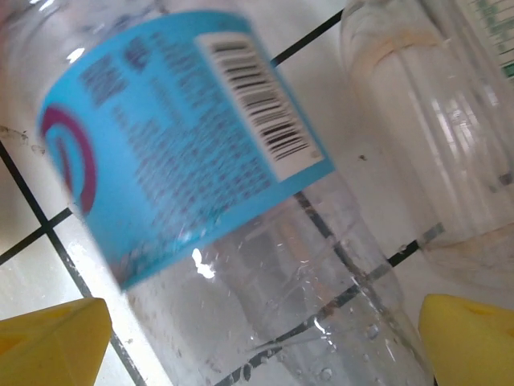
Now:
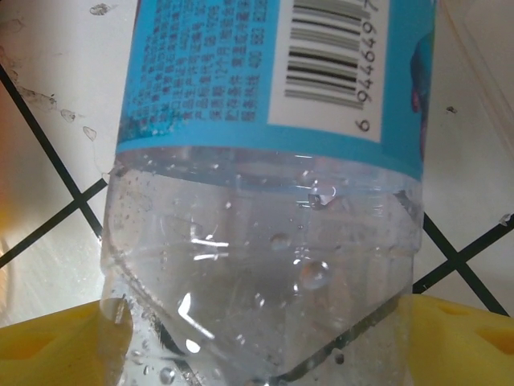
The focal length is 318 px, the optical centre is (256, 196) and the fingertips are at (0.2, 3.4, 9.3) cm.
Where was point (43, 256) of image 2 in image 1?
[10, 277]
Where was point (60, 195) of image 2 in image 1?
[29, 222]
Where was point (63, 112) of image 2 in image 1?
[34, 148]
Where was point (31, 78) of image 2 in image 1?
[5, 116]
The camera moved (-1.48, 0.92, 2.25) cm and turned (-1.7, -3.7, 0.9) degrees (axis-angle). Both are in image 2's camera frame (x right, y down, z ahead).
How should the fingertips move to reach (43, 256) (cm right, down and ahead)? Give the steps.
Match in image 1: (10, 277)
Lens distortion: small
Corrected for the turn = (10, 277) rotated by (1.7, 3.7, -0.9) degrees = (44, 267)
Disparity in y = 267 − 256 = 11 px
Pixels from centre = 267 − 196 = 71 px
Depth = (focal length × move down − pixels from centre × move ahead) / disparity = (318 × 0.92 − 71 × 2.25) / 11 = (292.56 − 159.75) / 11 = 132.81 / 11 = 12.1 cm
Right of the camera = (x − centre x) × depth / focal length = (43 − 256) × 12.1 / 318 = -8.1 cm
Down from the camera = (y − centre y) × depth / focal length = (256 − 196) × 12.1 / 318 = 2.3 cm
Offset = (right, down, depth) − fingertips = (-8.1, 2.3, 12.1) − (0.2, 3.4, 9.3) = (-8.3, -1.1, 2.8) cm
Would closing now pinch that exact spot? no
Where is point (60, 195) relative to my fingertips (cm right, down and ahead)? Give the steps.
Match in image 1: (29, 222)
Lens distortion: small
Corrected for the turn = (29, 222) rotated by (1.7, 3.7, -0.9) degrees = (59, 215)
Disparity in y = 215 − 195 = 20 px
Pixels from centre = 215 − 196 = 19 px
Depth = (focal length × move down − pixels from centre × move ahead) / disparity = (318 × 0.92 − 19 × 2.25) / 20 = (292.56 − 42.75) / 20 = 249.81 / 20 = 12.5 cm
Right of the camera = (x − centre x) × depth / focal length = (60 − 256) × 12.5 / 318 = -7.7 cm
Down from the camera = (y − centre y) × depth / focal length = (195 − 196) × 12.5 / 318 = 0.0 cm
Offset = (right, down, depth) − fingertips = (-7.7, 0.0, 12.5) − (0.2, 3.4, 9.3) = (-7.9, -3.4, 3.2) cm
Would closing now pinch that exact spot? no
